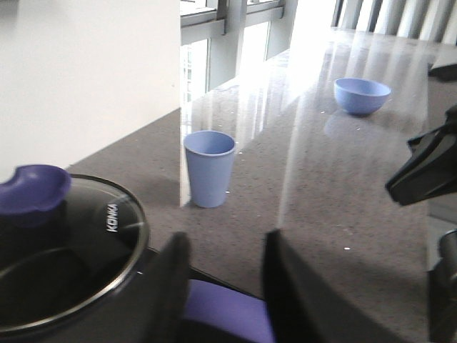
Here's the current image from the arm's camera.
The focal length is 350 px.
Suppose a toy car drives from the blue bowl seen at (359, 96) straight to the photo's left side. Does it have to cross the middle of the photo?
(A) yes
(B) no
A
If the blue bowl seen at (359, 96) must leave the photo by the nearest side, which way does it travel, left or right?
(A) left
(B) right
B
